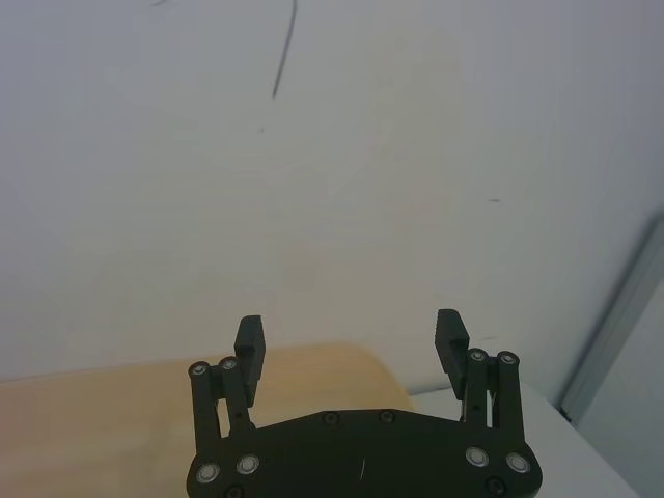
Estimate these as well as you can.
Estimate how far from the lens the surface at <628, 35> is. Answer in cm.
Approximately 31.6 cm

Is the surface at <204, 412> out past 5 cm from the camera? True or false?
True

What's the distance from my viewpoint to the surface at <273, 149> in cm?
Approximately 28.1 cm

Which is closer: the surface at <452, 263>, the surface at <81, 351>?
The surface at <81, 351>

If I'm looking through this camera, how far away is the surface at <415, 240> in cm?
Approximately 35.5 cm

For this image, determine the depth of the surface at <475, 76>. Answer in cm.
Approximately 29.1 cm

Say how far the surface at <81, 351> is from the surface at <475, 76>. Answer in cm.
Approximately 36.3 cm

